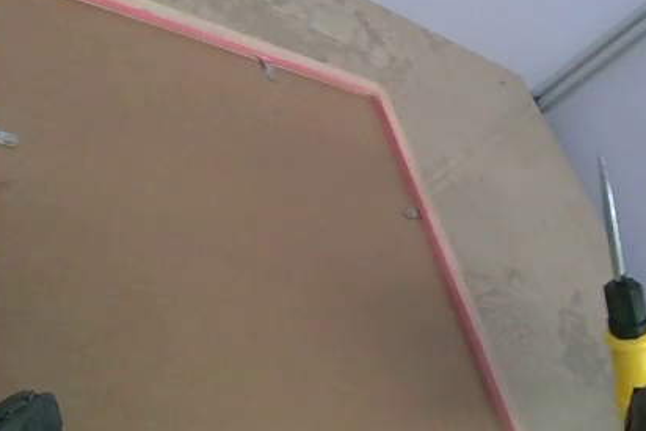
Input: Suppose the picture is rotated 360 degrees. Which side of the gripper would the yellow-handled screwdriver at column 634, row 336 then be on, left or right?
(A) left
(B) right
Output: B
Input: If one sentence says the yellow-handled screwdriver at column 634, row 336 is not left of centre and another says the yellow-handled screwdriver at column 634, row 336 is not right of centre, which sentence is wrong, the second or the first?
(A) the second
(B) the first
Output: A
